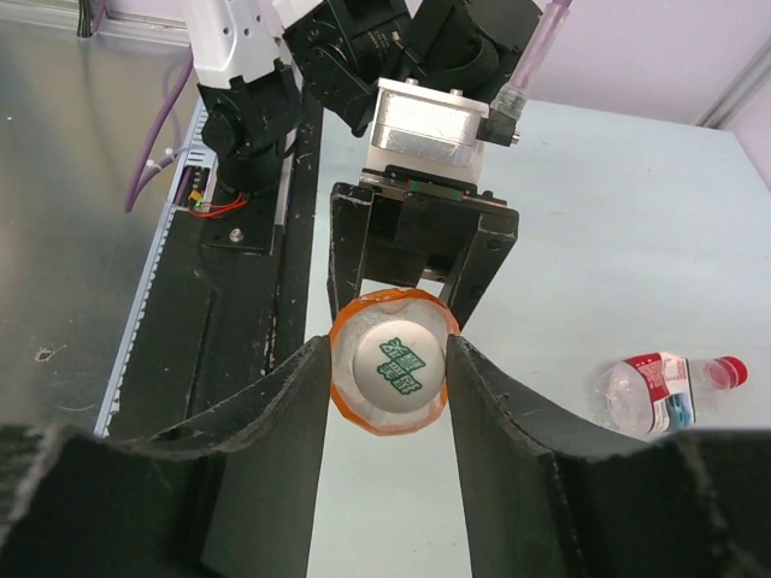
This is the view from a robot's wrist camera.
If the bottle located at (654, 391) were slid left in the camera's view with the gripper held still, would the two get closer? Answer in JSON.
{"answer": "yes"}

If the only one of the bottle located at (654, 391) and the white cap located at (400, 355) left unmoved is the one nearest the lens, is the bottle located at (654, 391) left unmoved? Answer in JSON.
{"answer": "no"}

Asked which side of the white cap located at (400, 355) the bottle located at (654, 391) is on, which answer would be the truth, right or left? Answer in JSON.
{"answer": "right"}

